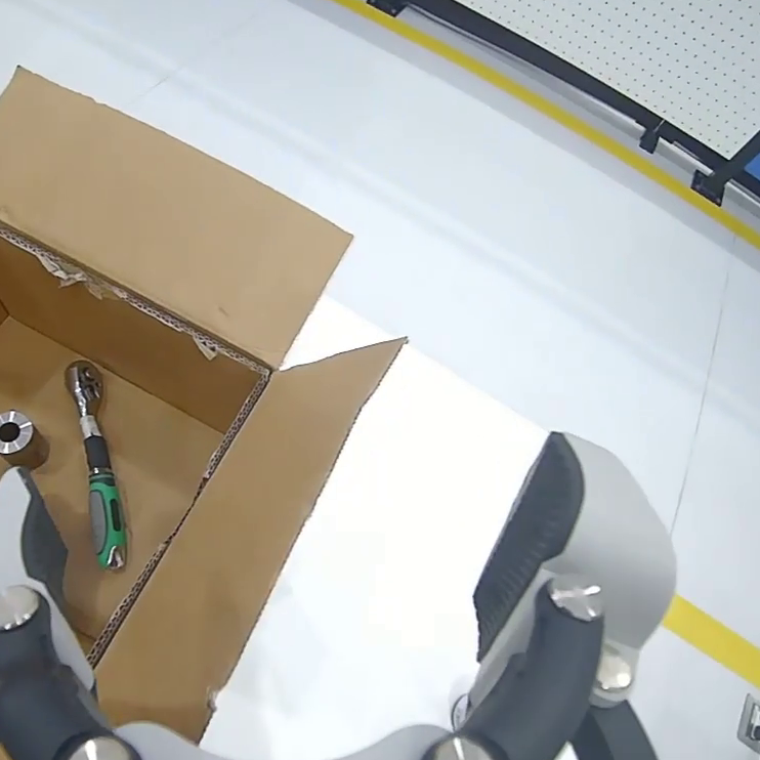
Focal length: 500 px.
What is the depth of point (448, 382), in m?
0.562
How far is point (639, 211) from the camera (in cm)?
171.4
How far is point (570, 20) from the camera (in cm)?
173.3
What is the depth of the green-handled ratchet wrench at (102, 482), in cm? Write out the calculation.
Actual size ≈ 18.8 cm
Opposite edges: (83, 364), (116, 568)
Apparent size = √((116 − 83)² + (568 − 364)²) = 207 px
Distance from the camera = focal length × actual size ÷ apparent size = 500 × 18.8 ÷ 207 = 45.4 cm
